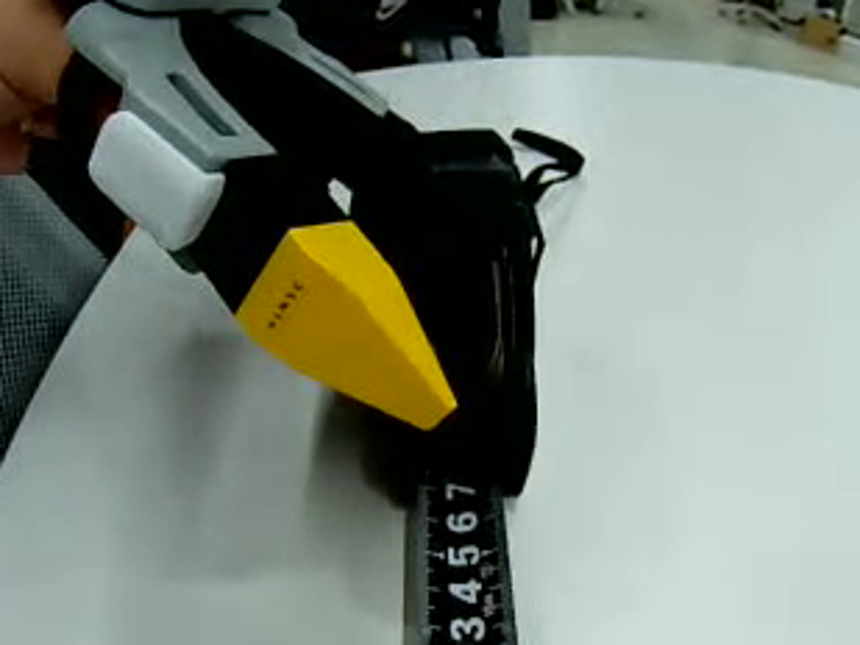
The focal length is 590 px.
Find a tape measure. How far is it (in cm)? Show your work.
Pixel: (460, 582)
Edge pixels: (411, 625), (514, 614)
Size in the image = √((514 − 411)² + (625 − 614)²) = 104 px
Actual size ≈ 2.5 cm
Distance from the camera = focal length × actual size / size in the image = 590 × 2.5 / 104 = 14.2 cm
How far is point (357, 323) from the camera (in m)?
0.120
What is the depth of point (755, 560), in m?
0.154
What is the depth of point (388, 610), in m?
0.154
